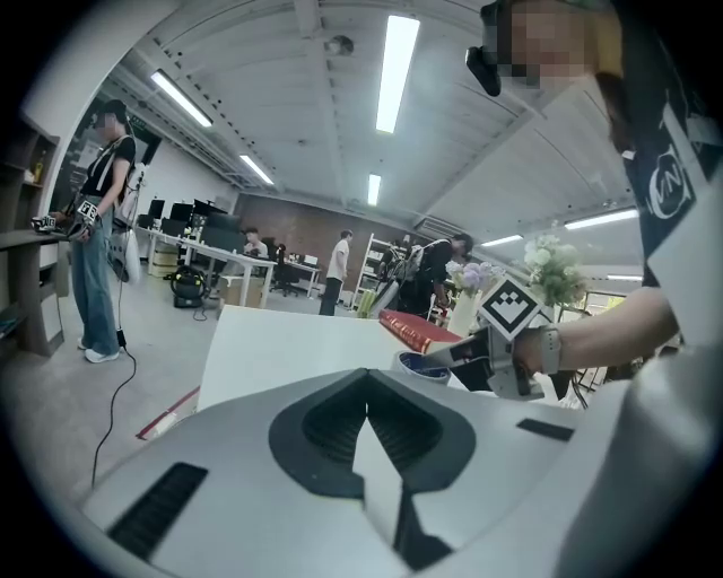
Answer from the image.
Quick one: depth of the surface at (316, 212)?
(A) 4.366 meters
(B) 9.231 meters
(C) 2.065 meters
A
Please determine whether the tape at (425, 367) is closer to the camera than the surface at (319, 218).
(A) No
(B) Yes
B
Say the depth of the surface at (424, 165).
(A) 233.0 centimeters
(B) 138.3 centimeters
A
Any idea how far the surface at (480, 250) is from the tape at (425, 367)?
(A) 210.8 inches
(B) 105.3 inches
A
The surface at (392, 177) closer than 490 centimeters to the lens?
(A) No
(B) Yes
B
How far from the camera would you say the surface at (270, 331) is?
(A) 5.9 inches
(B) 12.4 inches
B
